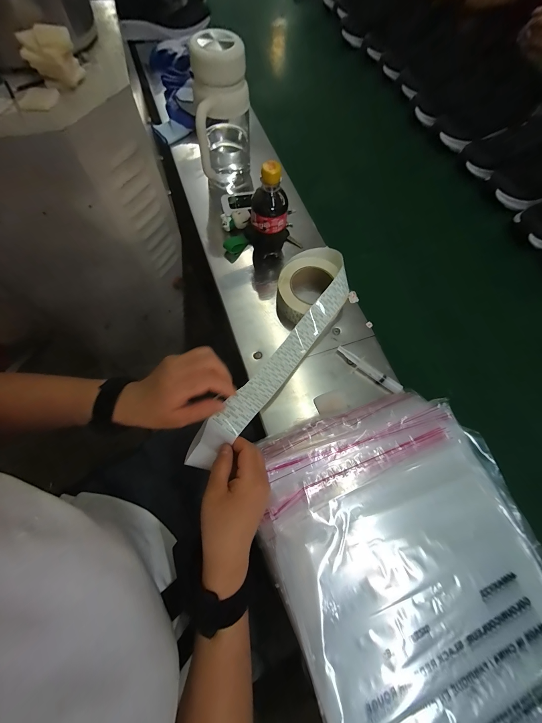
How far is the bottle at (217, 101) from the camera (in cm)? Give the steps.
Edges: (214, 28), (229, 193)
Physical size ≈ 31.6 cm
Size in pixels = √((229 - 214)² + (193 - 28)²) = 166 px
Focal length ≈ 260 px
Depth = focal length · physical size / size in pixels = 260 · 31.6 / 166 = 49.5 cm
